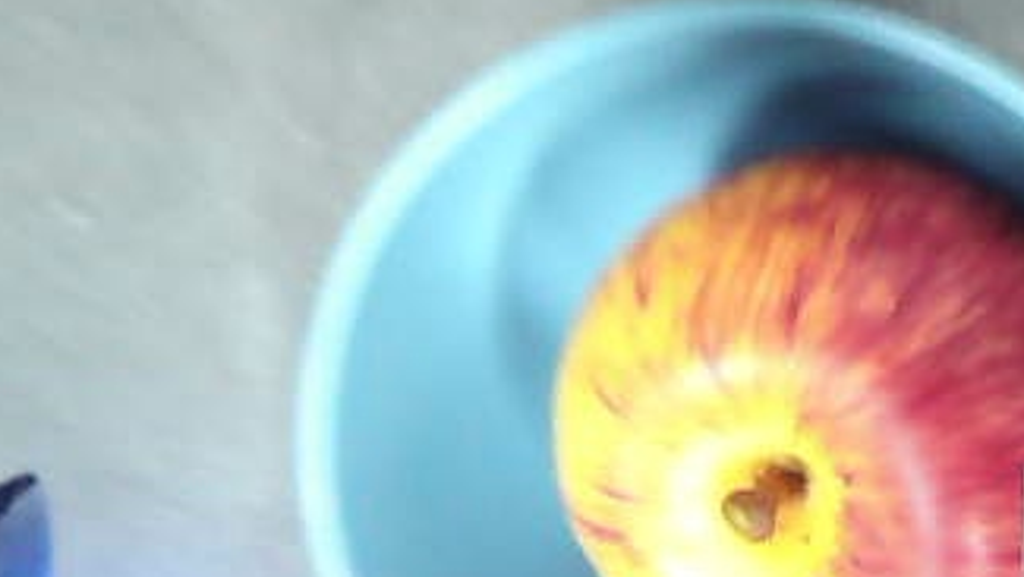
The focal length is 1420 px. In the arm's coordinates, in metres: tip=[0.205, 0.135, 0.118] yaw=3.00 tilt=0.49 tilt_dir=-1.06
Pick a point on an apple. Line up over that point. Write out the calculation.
Apple: pixel (823, 370)
Where the gripper would land: (661, 451)
Gap right in the image ≈ 0.021 m
Gap up in the image ≈ 0.012 m
Image right, in the arm's axes = (cos(yaw), sin(yaw)) = (cos(3.00), sin(3.00)) = (-0.990, 0.141)
Image up, in the arm's axes = (-sin(yaw), cos(yaw)) = (-0.141, -0.990)
Move = gap right × image right + gap up × image up = 0.021 × (-0.990, 0.141) + 0.012 × (-0.141, -0.990) = (-0.022, -0.009) m
Goal = tip + move = (0.205, 0.135) + (-0.022, -0.009) = (0.183, 0.126) m
Length of the move = √((-0.022)² + (-0.009)²) = 0.024 m
Lined up before the move (within 0.02 m)? 0.024 ≥ 0.02, so no
